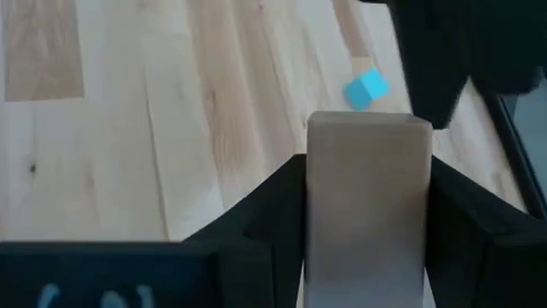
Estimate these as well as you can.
1. Suppose a leash fixed at the camera lets a toy go as far as the tan block at <368, 197> at most. Could the toy get to the small cyan block at <368, 90>?
no
2. I want a half-size crop that excludes the small cyan block at <368, 90>. Which half do I discard, right or left?
right
3. A laser rangefinder at the camera fires one pulse that strikes both the tan block at <368, 197> and the small cyan block at <368, 90>. Does the reflection off the tan block at <368, 197> come back earlier?
yes
